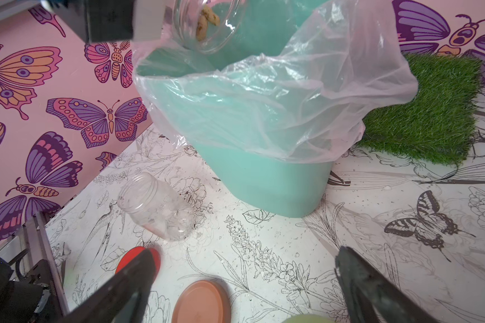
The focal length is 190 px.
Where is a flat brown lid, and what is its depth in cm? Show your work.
Position in the image: (202, 303)
Endpoints: (177, 300), (230, 300)
Apparent size = 230 - 177 = 53 px
Real size ≈ 7.9 cm
Depth = focal length * real size / apparent size = 190 * 7.9 / 53 = 28.3 cm
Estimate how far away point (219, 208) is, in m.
0.38
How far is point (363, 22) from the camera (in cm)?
12.9
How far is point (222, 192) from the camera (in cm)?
39.6
